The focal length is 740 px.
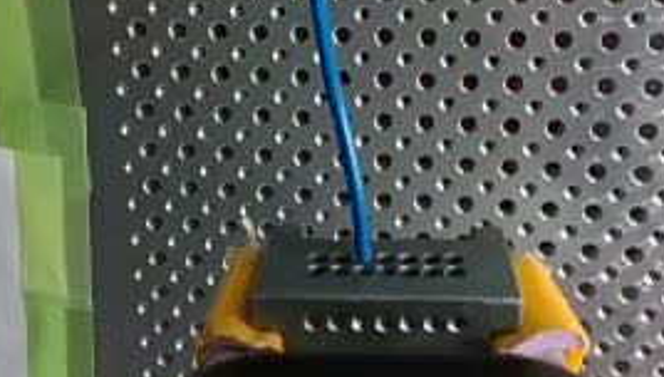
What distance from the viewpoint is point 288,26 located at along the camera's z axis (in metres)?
0.35

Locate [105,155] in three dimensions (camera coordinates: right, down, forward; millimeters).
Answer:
(-116, -17, 390)

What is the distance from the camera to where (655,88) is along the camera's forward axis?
32.6cm

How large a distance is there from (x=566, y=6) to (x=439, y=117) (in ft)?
0.25

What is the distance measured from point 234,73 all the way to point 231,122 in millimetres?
25

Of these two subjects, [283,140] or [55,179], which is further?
[55,179]

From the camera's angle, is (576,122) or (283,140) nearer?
(576,122)

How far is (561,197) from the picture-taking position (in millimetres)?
347

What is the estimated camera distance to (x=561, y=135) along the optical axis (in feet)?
1.11

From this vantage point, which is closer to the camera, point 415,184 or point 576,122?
point 576,122

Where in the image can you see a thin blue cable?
(335, 73)

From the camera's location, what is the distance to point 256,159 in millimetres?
374

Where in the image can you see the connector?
(385, 286)

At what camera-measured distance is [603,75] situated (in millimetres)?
326

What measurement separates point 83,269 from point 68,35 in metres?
0.12

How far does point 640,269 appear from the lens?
35.0 centimetres

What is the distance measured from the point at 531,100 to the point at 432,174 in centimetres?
5.8

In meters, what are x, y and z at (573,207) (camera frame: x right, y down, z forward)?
(0.114, 0.009, 0.348)

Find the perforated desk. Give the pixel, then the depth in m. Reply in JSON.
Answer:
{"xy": [652, 97], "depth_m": 0.325}

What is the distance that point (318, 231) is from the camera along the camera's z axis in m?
0.38
